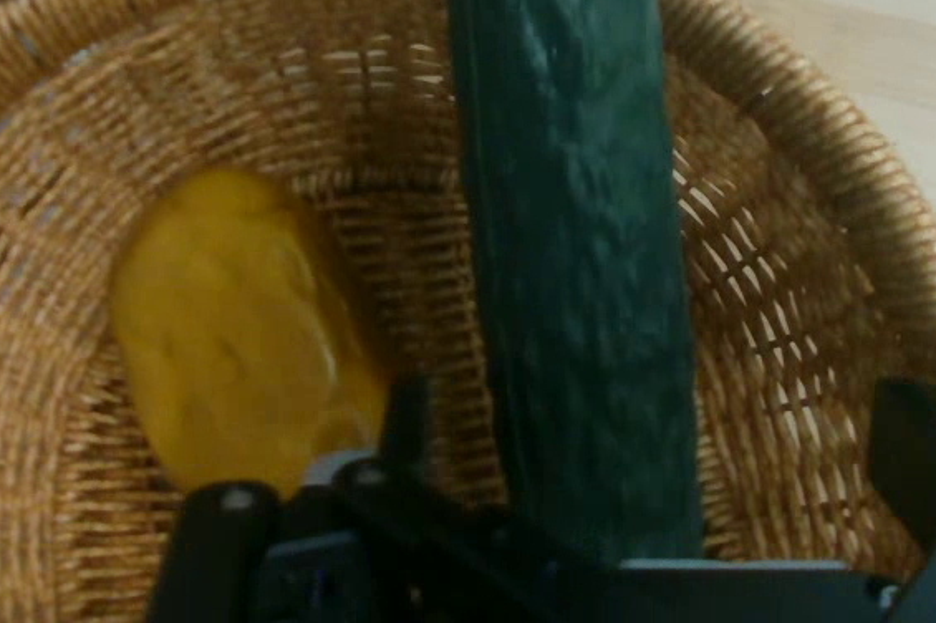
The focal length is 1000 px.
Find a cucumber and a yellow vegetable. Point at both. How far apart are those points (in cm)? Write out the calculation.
Cucumber: at (569, 209), depth ≈ 16.4 cm
Yellow vegetable: at (237, 342), depth ≈ 22.4 cm
Gap across the image ≈ 7.4 cm
Depth gap = 22.4 − 16.4 = 6.0 cm
Distance = √(gap across the image² + depth gap²) = √(7.4² + 6.0²) = 9.5 cm
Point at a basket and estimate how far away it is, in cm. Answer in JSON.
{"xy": [809, 242], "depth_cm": 21.3}
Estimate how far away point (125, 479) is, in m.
0.272
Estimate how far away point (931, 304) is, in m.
0.184
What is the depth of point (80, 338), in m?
0.278
